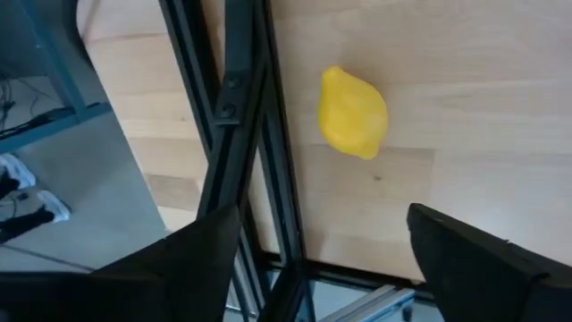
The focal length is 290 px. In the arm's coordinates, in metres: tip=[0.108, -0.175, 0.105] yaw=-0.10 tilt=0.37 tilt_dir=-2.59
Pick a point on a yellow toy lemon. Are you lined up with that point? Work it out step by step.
Yellow toy lemon: at (353, 114)
Spot straight below the gripper: (345, 125)
Error right in the picture ≈ 0.004 m
Error up in the picture ≈ 0.006 m
Picture right, in the arm's axes = (cos(yaw), sin(yaw)) = (cos(-0.10), sin(-0.10)) = (0.995, -0.100)
Picture up, in the arm's axes = (-sin(yaw), cos(yaw)) = (0.100, 0.995)
Move = error right × picture right + error up × picture up = 0.004 × (0.995, -0.100) + 0.006 × (0.100, 0.995) = (0.005, 0.006) m
Goal = tip + move = (0.108, -0.175) + (0.005, 0.006) = (0.113, -0.169) m
Distance to move = √(0.005² + 0.006²) = 0.008 m
Lined up (within 0.02 m)? 0.008 < 0.02, so yes
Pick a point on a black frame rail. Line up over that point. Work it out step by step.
Black frame rail: at (242, 107)
Spot straight below the gripper: (345, 125)
Error right in the picture ≈ -0.058 m
Error up in the picture ≈ 0.012 m
Picture right, in the arm's axes = (cos(yaw), sin(yaw)) = (cos(-0.10), sin(-0.10)) = (0.995, -0.100)
Picture up, in the arm's axes = (-sin(yaw), cos(yaw)) = (0.100, 0.995)
Move = error right × picture right + error up × picture up = -0.058 × (0.995, -0.100) + 0.012 × (0.100, 0.995) = (-0.057, 0.018) m
Goal = tip + move = (0.108, -0.175) + (-0.057, 0.018) = (0.051, -0.157) m
Distance to move = √((-0.057)² + 0.018²) = 0.060 m
Lined up already (within 0.02 m)? 0.060 ≥ 0.02, so no
